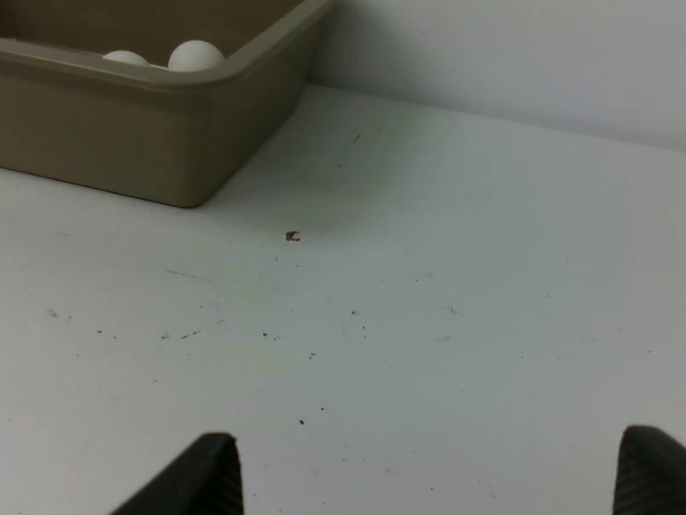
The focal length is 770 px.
### What's the distance from my viewpoint to point x=480, y=143? No need to be exact. Don't use digits.
Fifty-five centimetres

### Distance of point x=103, y=172 from the lens? No need to be exact. Don't use digits.
Forty-six centimetres

### From this vantage point, how far off is point x=15, y=342? No need to be exact. Don't use digits.
Thirty-seven centimetres

### Is it the case that point x=621, y=125 is closer to the camera than point x=328, y=474?
No

### Tell me how far into the scene point x=32, y=340 sits, measured from the camera. No need to be exact. Don't use digits.
Thirty-seven centimetres

